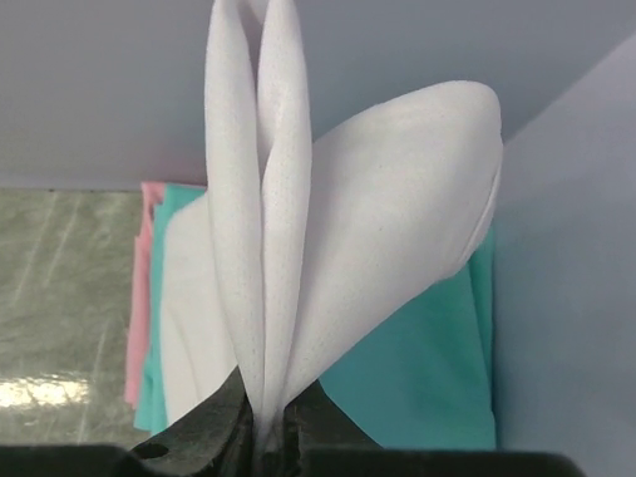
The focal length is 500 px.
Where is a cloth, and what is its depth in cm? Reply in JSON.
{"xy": [152, 188], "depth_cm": 36.7}
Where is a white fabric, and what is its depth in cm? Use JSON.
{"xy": [330, 237], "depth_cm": 11.6}
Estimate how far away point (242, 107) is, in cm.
10.7
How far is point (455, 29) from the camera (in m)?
0.223
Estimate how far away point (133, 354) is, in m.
0.349
